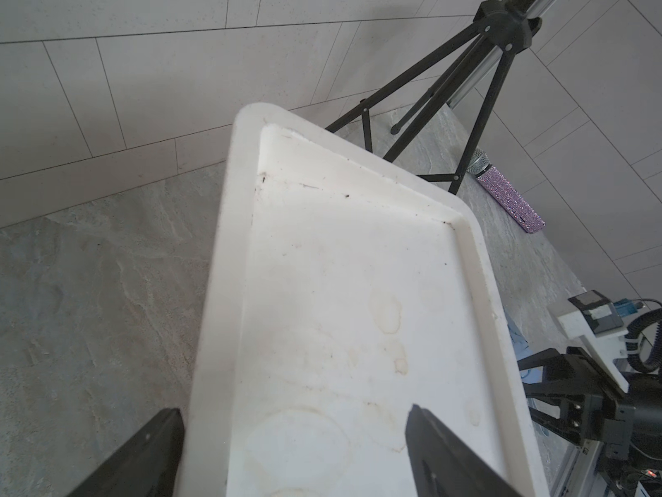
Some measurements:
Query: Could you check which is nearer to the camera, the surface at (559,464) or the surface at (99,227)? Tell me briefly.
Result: The surface at (99,227).
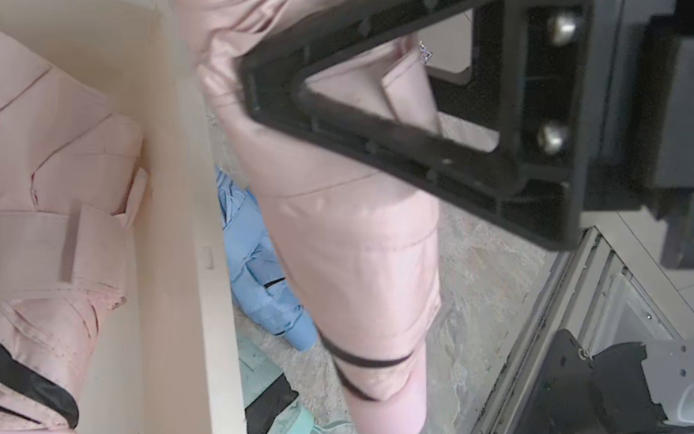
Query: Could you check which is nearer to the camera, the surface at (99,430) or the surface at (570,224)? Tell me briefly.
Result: The surface at (570,224).
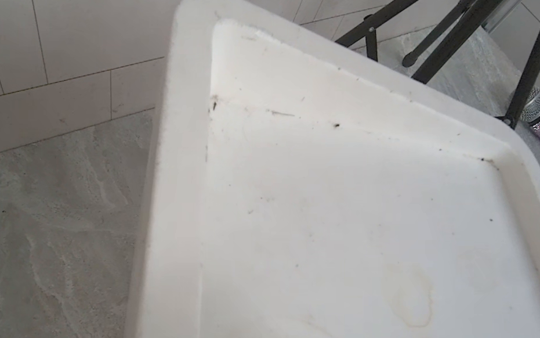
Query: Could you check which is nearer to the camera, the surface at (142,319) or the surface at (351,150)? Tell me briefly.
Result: The surface at (142,319).
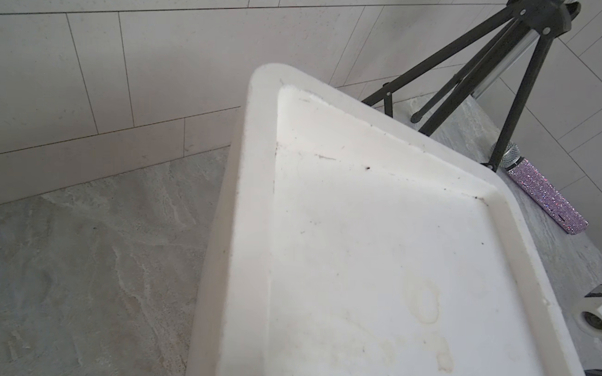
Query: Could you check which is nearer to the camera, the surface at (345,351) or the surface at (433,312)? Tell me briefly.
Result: The surface at (345,351).
